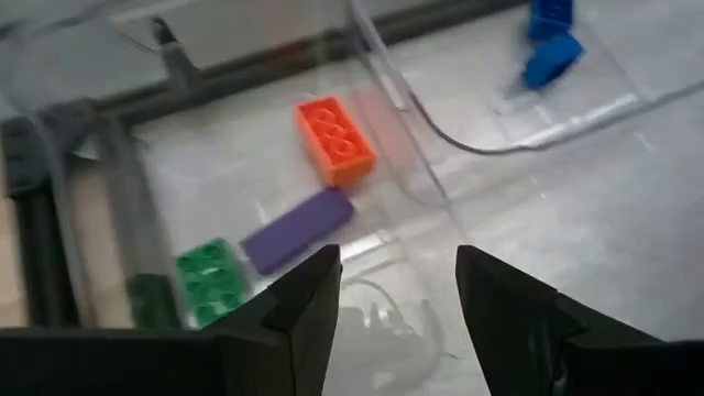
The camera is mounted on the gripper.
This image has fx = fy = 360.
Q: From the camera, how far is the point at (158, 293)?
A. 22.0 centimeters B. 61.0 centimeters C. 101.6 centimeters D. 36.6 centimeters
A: A
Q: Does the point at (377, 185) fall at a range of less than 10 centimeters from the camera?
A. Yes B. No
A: B
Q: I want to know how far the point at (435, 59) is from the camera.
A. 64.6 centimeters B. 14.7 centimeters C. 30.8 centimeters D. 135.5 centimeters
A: C
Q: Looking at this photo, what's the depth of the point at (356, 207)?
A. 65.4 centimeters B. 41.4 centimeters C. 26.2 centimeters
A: C
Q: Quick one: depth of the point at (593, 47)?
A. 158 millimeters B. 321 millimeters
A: B
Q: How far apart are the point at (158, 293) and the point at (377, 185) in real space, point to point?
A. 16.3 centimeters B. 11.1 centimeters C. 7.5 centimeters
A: A
